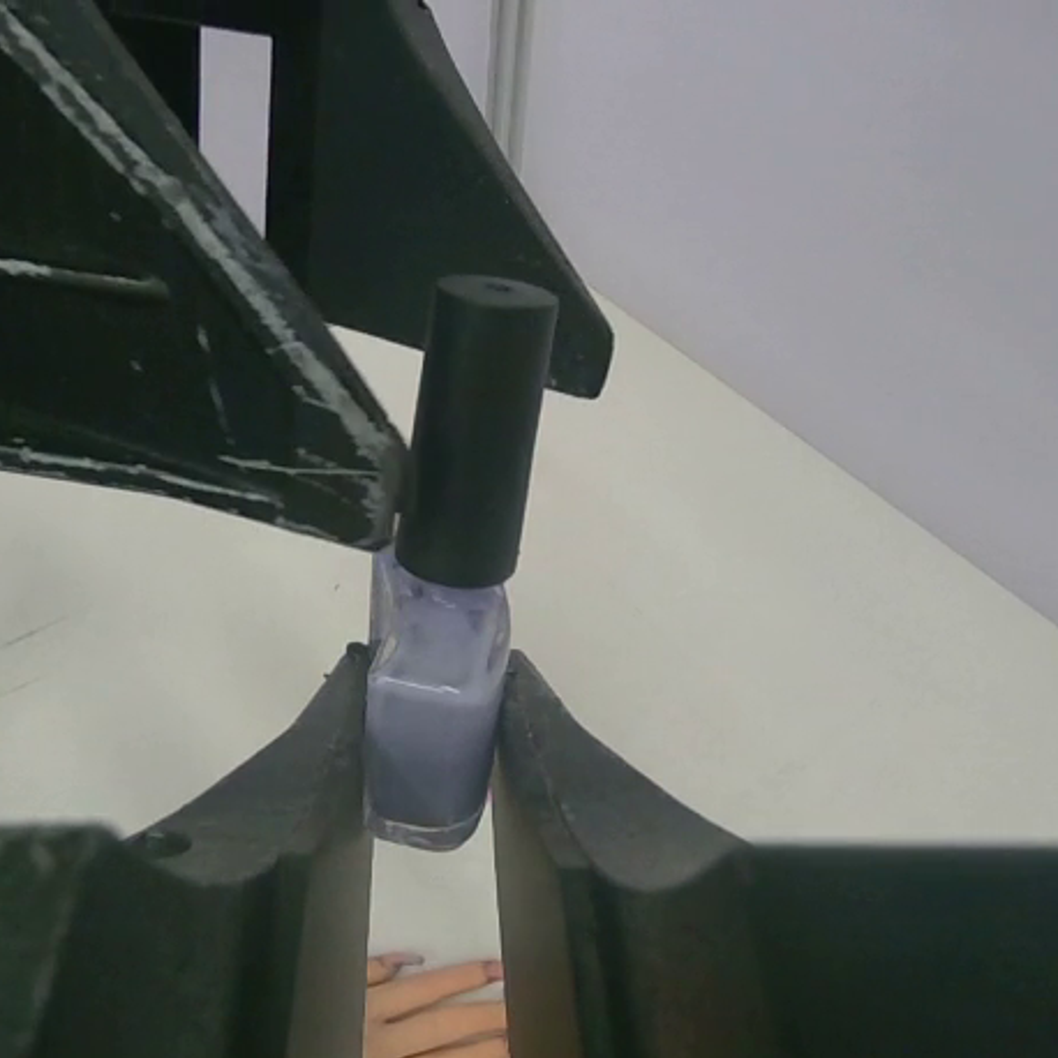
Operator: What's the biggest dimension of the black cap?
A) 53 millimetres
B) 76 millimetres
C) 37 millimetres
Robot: C) 37 millimetres
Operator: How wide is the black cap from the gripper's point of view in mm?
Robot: 14 millimetres.
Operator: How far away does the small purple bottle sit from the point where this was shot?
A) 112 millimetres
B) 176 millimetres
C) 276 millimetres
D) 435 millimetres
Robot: A) 112 millimetres
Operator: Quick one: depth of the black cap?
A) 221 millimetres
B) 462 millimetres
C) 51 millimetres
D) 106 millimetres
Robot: D) 106 millimetres
